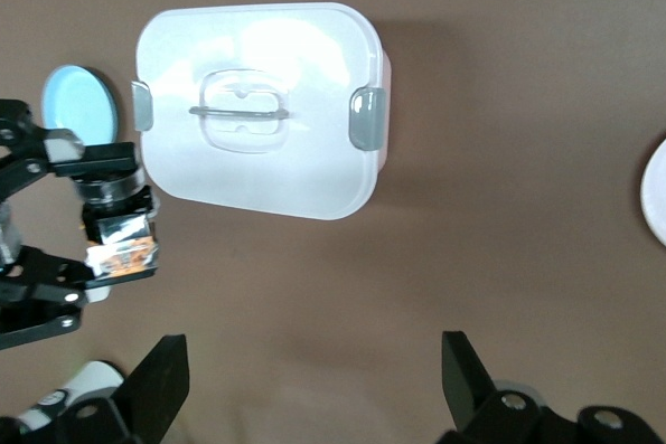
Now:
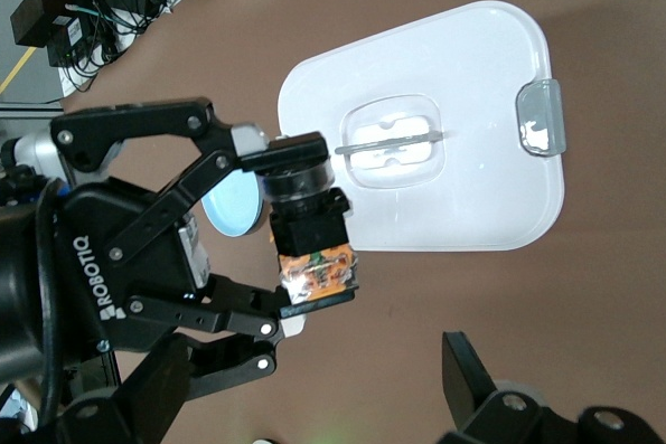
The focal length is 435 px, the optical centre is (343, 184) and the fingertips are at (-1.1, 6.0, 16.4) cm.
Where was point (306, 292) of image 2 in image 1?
[109, 271]
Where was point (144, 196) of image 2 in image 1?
out of view
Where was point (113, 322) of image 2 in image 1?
out of view
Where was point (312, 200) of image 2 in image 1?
[120, 203]
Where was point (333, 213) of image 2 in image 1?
[139, 210]
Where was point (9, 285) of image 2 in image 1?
out of view
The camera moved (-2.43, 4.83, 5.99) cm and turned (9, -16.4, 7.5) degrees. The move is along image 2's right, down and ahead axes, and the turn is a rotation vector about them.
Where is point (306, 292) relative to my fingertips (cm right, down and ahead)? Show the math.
Match in image 1: (109, 271)
Lens distortion: small
Without the rotation = (109, 271) rotated by (-9, 16.4, -7.5) degrees = (261, 353)
Disparity in y = 353 - 292 = 61 px
Pixels from centre = 353 - 184 = 169 px
Depth = (focal length * move down - pixels from centre * move ahead) / disparity = (435 * 4.83 - 169 * 5.99) / 61 = (2101.05 - 1012.31) / 61 = 1088.74 / 61 = 17.8 cm
Right of the camera = (x - centre x) * depth / focal length = (306 - 343) * 17.8 / 435 = -1.5 cm
Down from the camera = (y - centre y) * depth / focal length = (292 - 184) * 17.8 / 435 = 4.4 cm
Offset = (right, down, depth) - fingertips = (-1.5, 4.4, 17.8) - (-1.1, 6.0, 16.4) = (-0.4, -1.6, 1.4) cm
Would the fingertips close on that exact spot? no
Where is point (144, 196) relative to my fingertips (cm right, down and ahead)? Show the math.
Match in image 1: out of view, so can't triangulate
Depth ≈ 17.6 cm
Right of the camera = (x - centre x) * depth / focal length = (144 - 343) * 17.6 / 435 = -8.1 cm
Down from the camera = (y - centre y) * depth / focal length = (196 - 184) * 17.6 / 435 = 0.5 cm
Offset = (right, down, depth) - fingertips = (-8.1, 0.5, 17.6) - (-1.1, 6.0, 16.4) = (-7.0, -5.5, 1.2) cm
Would the fingertips close on that exact spot? no
